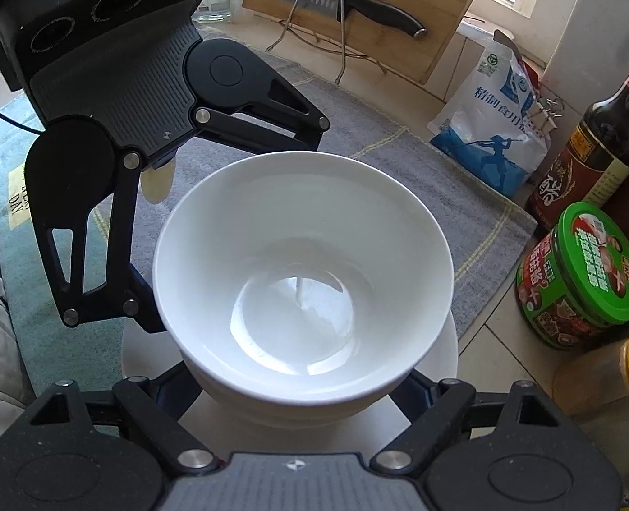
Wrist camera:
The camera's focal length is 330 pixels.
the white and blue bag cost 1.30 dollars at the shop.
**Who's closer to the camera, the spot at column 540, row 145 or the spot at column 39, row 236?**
spot at column 39, row 236

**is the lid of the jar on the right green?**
yes, it's green

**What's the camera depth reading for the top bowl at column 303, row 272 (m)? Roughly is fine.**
0.15

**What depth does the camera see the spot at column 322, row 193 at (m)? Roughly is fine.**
0.14

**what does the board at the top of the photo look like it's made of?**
it looks like it's made of wood.

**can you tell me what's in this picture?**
a white bowl sits between black gripper parts on a kitchen counter, with cloths, a white and blue bag, a green-lidded jar and a dark bottle around it.

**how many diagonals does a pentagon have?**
a pentagon has five diagonals.

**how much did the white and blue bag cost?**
1.30 dollars

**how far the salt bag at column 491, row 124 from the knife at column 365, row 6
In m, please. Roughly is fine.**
0.20

